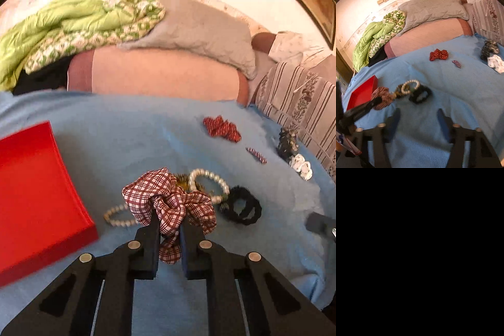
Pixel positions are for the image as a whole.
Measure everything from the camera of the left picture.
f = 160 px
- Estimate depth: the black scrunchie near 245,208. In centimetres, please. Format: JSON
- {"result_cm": 20.7}
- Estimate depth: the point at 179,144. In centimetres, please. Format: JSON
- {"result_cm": 30.4}
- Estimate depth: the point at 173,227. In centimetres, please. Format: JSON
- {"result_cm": 9.6}
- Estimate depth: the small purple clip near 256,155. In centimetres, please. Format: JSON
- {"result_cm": 33.4}
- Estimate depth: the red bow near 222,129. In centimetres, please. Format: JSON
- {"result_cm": 34.2}
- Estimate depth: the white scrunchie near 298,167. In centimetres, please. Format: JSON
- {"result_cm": 32.2}
